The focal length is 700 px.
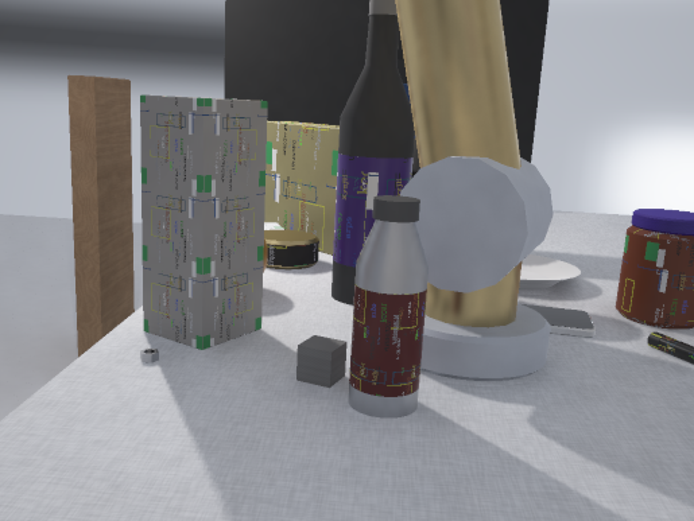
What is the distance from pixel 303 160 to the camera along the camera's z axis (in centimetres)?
96.2

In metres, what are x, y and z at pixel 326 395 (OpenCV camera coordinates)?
(-0.014, 0.095, 0.492)

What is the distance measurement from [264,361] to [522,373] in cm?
19.9

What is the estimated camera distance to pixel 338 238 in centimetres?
71.3

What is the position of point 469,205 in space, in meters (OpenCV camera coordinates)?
(0.089, -0.040, 0.513)

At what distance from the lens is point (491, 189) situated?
0.505 m

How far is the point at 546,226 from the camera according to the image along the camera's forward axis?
0.583 metres

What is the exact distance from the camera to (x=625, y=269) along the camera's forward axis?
2.336 feet

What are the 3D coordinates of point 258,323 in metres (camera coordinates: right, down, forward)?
(-0.079, 0.056, 0.618)

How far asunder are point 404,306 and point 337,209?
284mm

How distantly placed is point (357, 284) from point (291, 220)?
553 mm

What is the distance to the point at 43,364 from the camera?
8.381ft

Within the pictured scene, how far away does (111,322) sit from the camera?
8.483 feet

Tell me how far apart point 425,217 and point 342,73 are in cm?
82.7

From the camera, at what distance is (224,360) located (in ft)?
1.790

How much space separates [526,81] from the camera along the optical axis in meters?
1.356
